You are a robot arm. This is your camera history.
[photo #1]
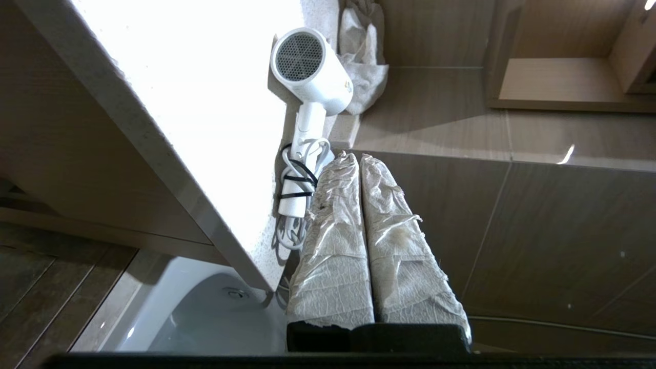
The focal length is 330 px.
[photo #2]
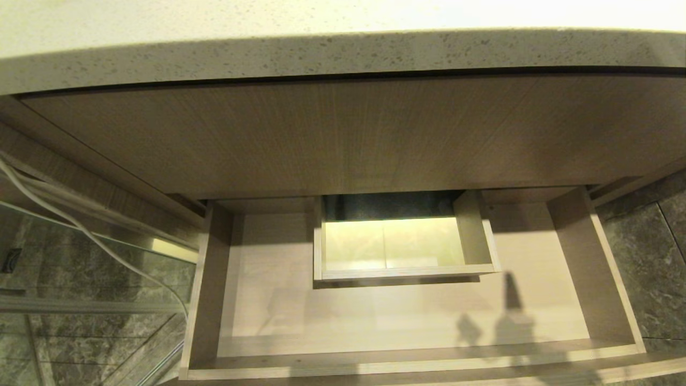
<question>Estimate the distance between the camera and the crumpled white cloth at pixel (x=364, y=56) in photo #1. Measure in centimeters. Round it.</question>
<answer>58 centimetres</answer>
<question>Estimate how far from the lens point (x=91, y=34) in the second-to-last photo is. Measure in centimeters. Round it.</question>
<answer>19 centimetres</answer>
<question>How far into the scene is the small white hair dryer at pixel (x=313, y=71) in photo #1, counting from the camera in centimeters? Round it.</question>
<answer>40 centimetres</answer>
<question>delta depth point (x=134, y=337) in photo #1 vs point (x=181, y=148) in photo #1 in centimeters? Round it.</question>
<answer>23 centimetres</answer>
